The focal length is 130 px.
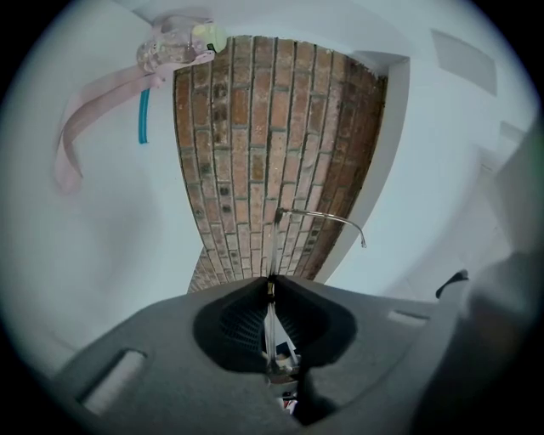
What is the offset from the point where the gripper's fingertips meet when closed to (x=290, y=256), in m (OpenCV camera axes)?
(0.094, 0.188, 0.627)

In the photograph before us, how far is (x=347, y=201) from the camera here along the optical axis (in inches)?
21.31

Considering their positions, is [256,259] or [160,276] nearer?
[160,276]

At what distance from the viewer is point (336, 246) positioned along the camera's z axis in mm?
645

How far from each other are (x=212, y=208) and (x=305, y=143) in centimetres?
41.7

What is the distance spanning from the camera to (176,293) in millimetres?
345

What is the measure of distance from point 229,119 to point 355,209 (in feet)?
1.862

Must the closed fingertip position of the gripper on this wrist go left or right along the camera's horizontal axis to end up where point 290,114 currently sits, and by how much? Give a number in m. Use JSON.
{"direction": "right", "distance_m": 0.044}

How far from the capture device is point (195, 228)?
0.506 meters

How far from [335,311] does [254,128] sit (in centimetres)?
43.3

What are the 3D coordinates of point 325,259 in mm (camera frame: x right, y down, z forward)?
(343, 290, 786)

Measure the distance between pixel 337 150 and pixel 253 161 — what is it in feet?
0.993

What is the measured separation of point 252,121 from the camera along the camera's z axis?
0.330 meters

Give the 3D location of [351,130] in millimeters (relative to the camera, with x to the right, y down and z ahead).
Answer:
(278, -303, 365)

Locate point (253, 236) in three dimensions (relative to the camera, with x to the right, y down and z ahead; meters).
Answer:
(-0.091, 0.100, 0.599)

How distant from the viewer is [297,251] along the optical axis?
2.349 ft

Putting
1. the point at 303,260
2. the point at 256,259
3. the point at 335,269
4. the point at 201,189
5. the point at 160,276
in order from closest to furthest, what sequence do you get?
the point at 160,276 < the point at 201,189 < the point at 335,269 < the point at 256,259 < the point at 303,260

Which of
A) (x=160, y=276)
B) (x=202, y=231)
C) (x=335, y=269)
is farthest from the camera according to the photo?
(x=335, y=269)

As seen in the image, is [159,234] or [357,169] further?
[357,169]

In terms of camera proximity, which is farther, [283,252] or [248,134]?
[283,252]

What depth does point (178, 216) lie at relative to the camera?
15.32 inches

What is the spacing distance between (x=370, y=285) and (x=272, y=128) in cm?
122.7

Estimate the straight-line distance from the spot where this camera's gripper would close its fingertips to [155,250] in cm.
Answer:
37.8

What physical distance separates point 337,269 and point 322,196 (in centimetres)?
39.6

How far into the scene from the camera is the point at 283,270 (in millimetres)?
841

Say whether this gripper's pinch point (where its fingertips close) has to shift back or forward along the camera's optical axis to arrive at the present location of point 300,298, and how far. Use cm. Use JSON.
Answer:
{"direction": "back", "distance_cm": 3.9}

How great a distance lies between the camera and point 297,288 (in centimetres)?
7.7
